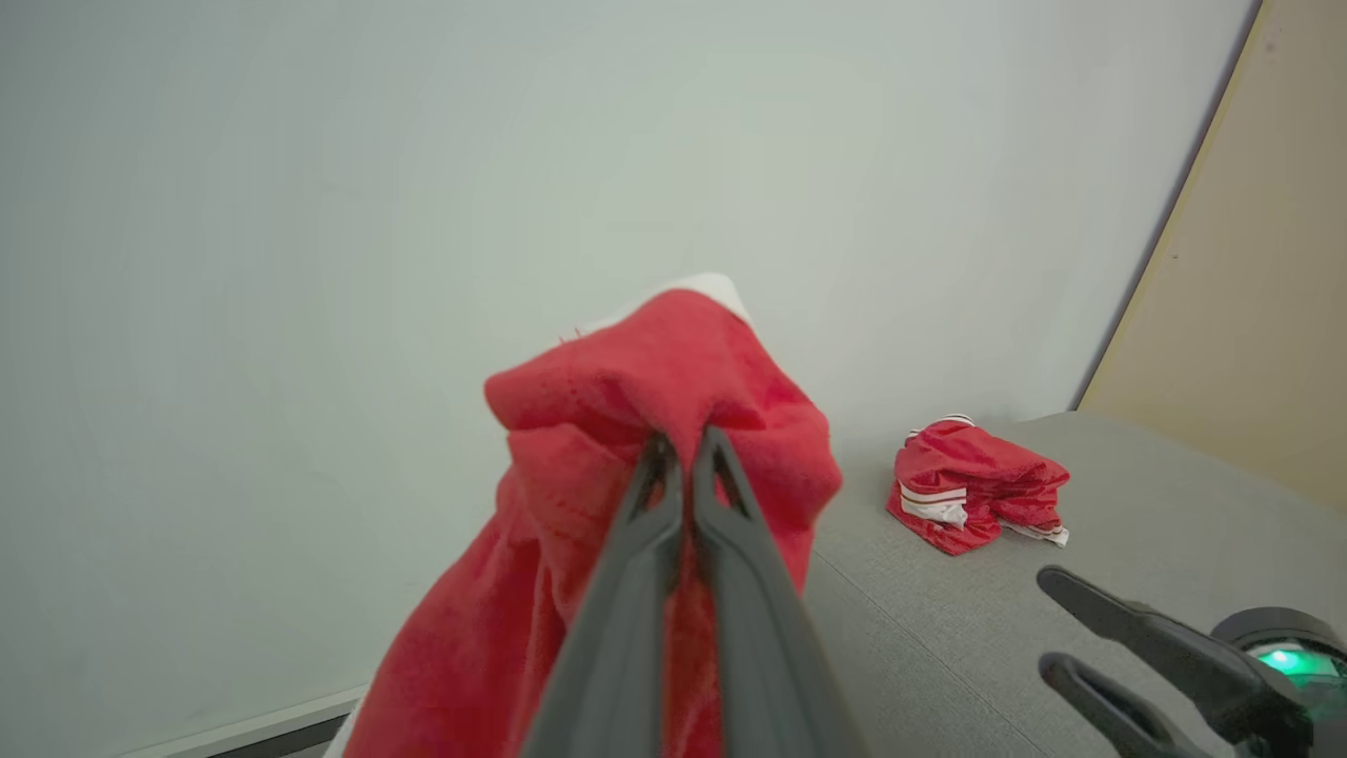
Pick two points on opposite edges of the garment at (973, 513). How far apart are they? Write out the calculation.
Physical span ~ 14.1 cm
Opposite edges: (952, 554), (1010, 443)
Apparent span = sqrt((1010 - 952)**2 + (554 - 443)**2) = 125 px
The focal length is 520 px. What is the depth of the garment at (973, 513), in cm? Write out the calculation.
Depth = focal length * physical span / apparent span = 520 * 14.1 / 125 = 58.7 cm
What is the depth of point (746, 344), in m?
0.121
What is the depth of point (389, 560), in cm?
55.1
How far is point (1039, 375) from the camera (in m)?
1.277
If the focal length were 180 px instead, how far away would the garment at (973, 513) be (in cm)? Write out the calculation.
Depth = focal length * physical span / apparent span = 180 * 14.1 / 125 = 20.3 cm
